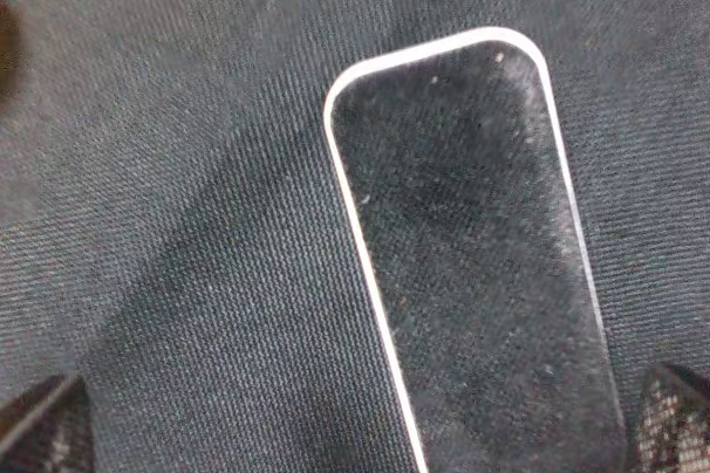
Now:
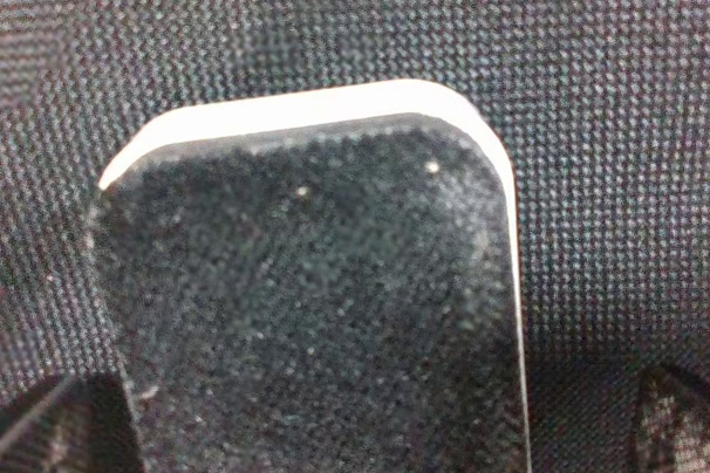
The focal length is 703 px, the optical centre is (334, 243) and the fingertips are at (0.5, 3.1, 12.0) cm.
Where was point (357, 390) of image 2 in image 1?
[474, 186]
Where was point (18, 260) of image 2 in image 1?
[270, 168]
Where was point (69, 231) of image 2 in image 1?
[297, 148]
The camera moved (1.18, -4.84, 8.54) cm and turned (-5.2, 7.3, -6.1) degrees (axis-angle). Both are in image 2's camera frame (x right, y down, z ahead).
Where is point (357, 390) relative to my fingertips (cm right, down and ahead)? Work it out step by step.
Match in image 1: (474, 186)
Lens distortion: small
Corrected for the turn = (474, 186) rotated by (5.2, -7.3, 6.1) degrees = (392, 133)
Parallax in y = 133 - 390 = -257 px
Pixels from centre = 133 - 243 = -110 px
Depth = (focal length × move down - pixels from centre × move ahead) / parallax = (703 × (-4.84) - (-110) × 8.54) / (-257) = (-3402.52 - (-939.4)) / (-257) = -2463.12 / (-257) = 9.6 cm
Right of the camera = (x - centre x) × depth / focal length = (357 - 334) × 9.6 / 703 = 0.3 cm
Down from the camera = (y - centre y) × depth / focal length = (390 - 243) × 9.6 / 703 = 2.0 cm
Offset = (right, down, depth) - fingertips = (0.3, 2.0, 9.6) - (0.5, 3.1, 12.0) = (-0.2, -1.1, -2.4) cm
Between the fingers? no
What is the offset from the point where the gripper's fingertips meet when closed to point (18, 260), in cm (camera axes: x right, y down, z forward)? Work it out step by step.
Match in image 1: (270, 168)
Lens distortion: small
Corrected for the turn = (270, 168) rotated by (5.2, -7.3, 6.1) degrees = (189, 89)
Parallax in x = 189 - 18 = 171 px
Pixels from centre = 189 - 334 = -145 px
Depth = (focal length × move right - pixels from centre × move ahead) / parallax = (703 × 1.18 - (-145) × 8.54) / 171 = (829.54 - (-1238.3)) / 171 = 2067.84 / 171 = 12.1 cm
Right of the camera = (x - centre x) × depth / focal length = (18 - 334) × 12.1 / 703 = -5.4 cm
Down from the camera = (y - centre y) × depth / focal length = (260 - 243) × 12.1 / 703 = 0.3 cm
Offset = (right, down, depth) - fingertips = (-5.4, 0.3, 12.1) - (0.5, 3.1, 12.0) = (-5.9, -2.8, 0.1) cm
Between the fingers? no
